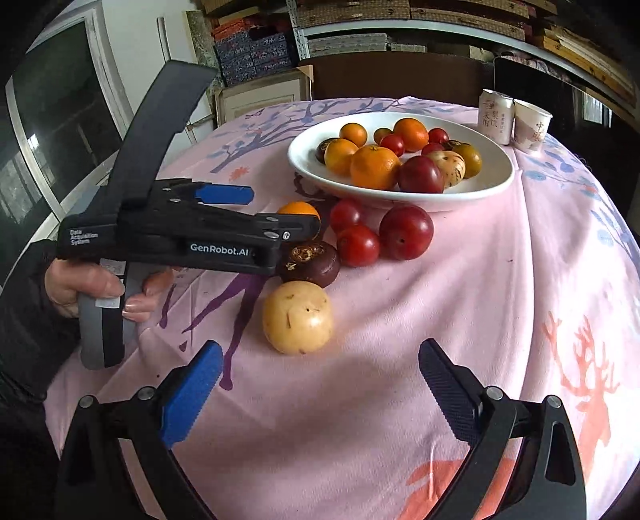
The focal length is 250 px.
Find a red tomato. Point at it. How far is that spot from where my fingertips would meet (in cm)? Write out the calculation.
Where the fingertips would meet: at (323, 340), depth ≈ 12.9 cm
Red tomato: at (359, 244), depth ≈ 15.7 cm
Forward = object depth - fingertip depth = 15.7 - 12.9 = 2.8 cm
Right of the fingertips ≈ 2.3 cm
Down from the fingertips ≈ -5.5 cm
Straight-line distance = √(forward² + right² + down²) = √(2.8² + 2.3² + (-5.5)²) = 6.6 cm
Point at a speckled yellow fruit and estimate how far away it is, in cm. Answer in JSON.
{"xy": [296, 313], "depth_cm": 12.4}
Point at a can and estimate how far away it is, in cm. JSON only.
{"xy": [496, 107], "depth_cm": 24.1}
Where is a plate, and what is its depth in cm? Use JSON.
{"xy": [496, 174], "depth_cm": 19.3}
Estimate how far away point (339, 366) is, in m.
0.129
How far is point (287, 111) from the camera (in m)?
0.498
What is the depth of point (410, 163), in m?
0.175
